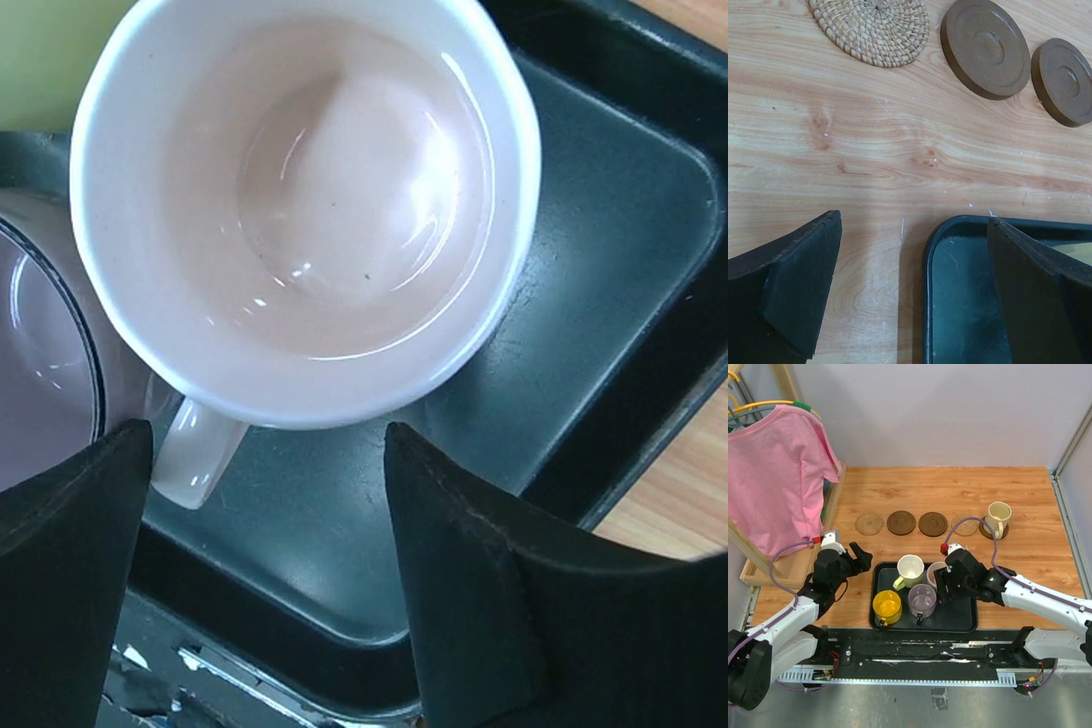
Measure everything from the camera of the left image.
Compute the distance from the fingertips to the black rectangular tray near (637, 290).
Answer: 0.124 m.
